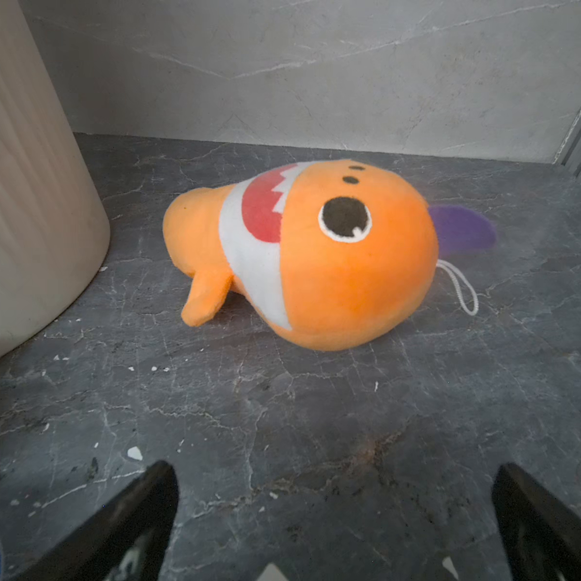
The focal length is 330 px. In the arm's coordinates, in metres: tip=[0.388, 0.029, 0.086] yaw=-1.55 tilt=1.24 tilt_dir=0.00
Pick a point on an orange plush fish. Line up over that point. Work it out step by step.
Orange plush fish: pixel (320, 236)
Where the gripper would land: (322, 534)
Offset right in the image ≈ -0.006 m
Offset up in the image ≈ 0.088 m
Image right, in the arm's axes = (cos(yaw), sin(yaw)) = (cos(-1.55), sin(-1.55)) = (0.021, -1.000)
Image up, in the arm's axes = (-sin(yaw), cos(yaw)) = (1.000, 0.021)
Move = offset right × image right + offset up × image up = -0.006 × (0.021, -1.000) + 0.088 × (1.000, 0.021) = (0.088, 0.008) m
Target = tip + move = (0.388, 0.029) + (0.088, 0.008) = (0.476, 0.037) m
Length of the move = √(0.088² + 0.008²) = 0.088 m
Lined up before the move (within 0.02 m)? 0.088 ≥ 0.02, so no
